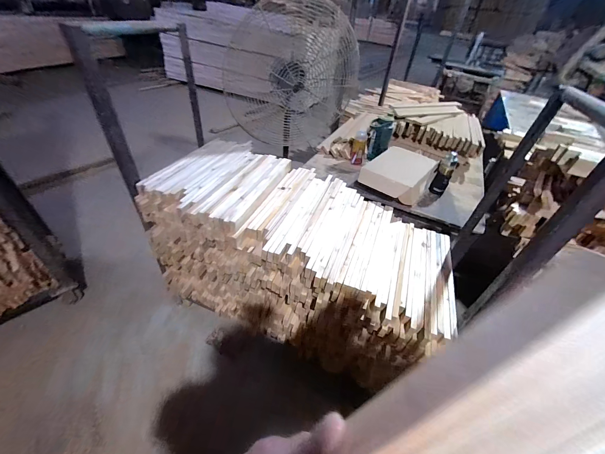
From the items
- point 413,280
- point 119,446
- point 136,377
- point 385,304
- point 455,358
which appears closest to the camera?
point 455,358

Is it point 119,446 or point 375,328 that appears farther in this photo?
point 119,446

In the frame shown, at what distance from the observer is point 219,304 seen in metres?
1.267

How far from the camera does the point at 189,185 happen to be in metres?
1.001

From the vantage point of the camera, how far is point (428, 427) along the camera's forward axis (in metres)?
0.196

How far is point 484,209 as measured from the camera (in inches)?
39.15

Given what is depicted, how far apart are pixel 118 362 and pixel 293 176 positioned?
1334 millimetres

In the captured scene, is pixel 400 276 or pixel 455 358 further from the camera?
pixel 400 276

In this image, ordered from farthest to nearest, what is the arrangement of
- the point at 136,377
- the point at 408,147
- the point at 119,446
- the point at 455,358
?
the point at 408,147 > the point at 136,377 > the point at 119,446 > the point at 455,358

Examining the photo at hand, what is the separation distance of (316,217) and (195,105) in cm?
74.0

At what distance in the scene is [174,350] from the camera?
1.414m

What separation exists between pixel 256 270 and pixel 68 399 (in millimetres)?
1192

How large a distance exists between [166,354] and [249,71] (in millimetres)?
1551

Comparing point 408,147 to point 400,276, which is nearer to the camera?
point 400,276

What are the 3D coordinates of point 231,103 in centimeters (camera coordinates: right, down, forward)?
(-35.9, -62.0, 131.4)

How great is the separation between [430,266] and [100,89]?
4.209ft

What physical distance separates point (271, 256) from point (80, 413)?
1259 millimetres

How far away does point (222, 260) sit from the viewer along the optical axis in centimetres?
101.9

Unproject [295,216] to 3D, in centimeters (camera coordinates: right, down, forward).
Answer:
(-2.9, -4.2, 101.3)

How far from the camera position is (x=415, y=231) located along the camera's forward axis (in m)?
1.199

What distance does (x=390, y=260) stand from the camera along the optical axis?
1.040m

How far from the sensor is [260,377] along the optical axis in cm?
128.0

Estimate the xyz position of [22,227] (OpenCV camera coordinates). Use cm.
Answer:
(-122.1, 0.3, 114.1)
